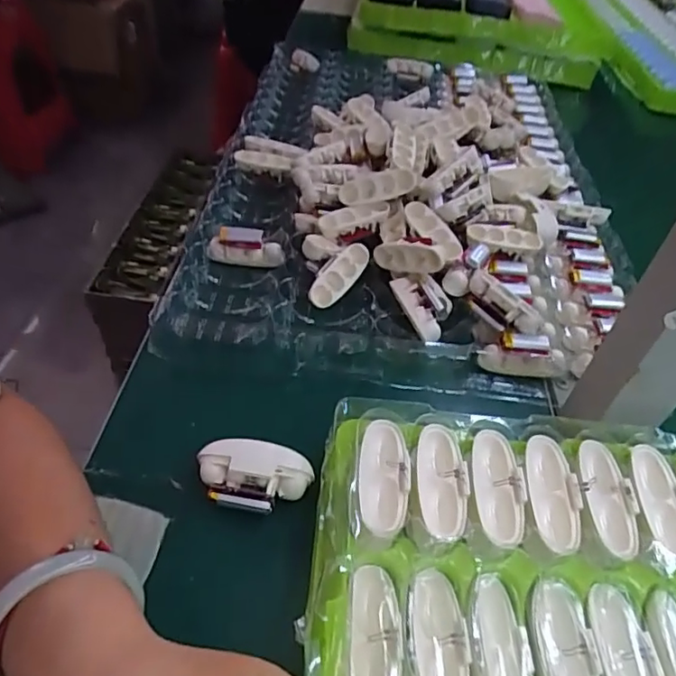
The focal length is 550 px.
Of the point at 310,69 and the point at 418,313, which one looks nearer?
the point at 418,313

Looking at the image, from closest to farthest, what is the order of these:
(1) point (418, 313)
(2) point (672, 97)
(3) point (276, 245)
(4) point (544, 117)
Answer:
(1) point (418, 313)
(3) point (276, 245)
(4) point (544, 117)
(2) point (672, 97)

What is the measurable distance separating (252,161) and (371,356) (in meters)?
0.266

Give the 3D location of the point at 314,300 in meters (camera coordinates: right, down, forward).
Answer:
(-0.018, -0.029, 0.430)

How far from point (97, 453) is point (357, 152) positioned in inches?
13.82

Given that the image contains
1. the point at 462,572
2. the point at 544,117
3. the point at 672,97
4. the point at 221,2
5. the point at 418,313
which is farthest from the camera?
the point at 221,2

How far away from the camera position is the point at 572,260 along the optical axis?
49.4cm

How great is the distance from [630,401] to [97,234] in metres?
1.680

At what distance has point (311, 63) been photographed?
0.752 metres

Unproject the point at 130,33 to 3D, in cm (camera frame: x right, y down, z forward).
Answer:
(-79.4, -116.5, 215.0)

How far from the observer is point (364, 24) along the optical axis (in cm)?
85.0

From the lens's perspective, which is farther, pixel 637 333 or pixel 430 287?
pixel 430 287

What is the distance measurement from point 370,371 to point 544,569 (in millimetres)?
166

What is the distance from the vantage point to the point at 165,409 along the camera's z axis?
0.367m

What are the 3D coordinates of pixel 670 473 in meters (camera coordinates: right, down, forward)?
(0.191, 0.078, 0.313)

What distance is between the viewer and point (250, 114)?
62.3cm

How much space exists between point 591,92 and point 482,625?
0.882 metres

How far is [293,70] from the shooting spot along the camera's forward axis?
0.753 meters

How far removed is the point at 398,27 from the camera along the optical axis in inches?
32.49

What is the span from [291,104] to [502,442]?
536mm

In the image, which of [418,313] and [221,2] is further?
[221,2]

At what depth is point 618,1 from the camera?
115.0cm

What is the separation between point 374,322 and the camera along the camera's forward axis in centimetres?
41.1
